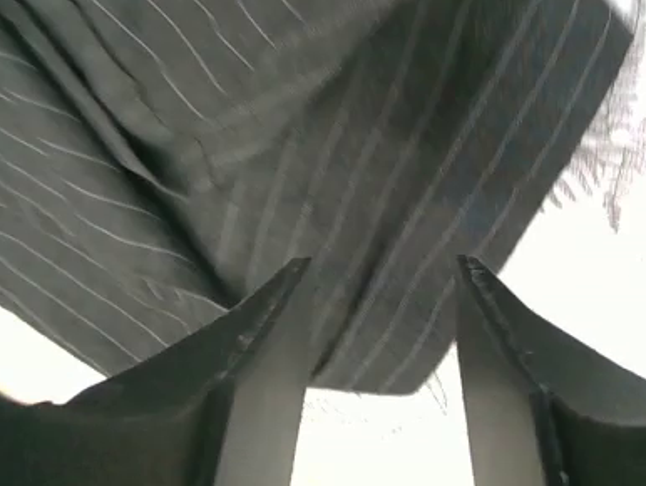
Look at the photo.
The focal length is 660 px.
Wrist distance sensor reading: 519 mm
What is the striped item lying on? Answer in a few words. On a white surface.
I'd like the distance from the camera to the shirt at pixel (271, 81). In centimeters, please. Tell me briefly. The camera is 19.4 centimetres from the shirt at pixel (271, 81).
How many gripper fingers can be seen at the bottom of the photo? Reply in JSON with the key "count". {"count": 2}
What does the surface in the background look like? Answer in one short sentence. It is a bright white surface with some grey marks or shadows on it.
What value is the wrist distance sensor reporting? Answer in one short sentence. The wrist distance sensor reports 519 mm.
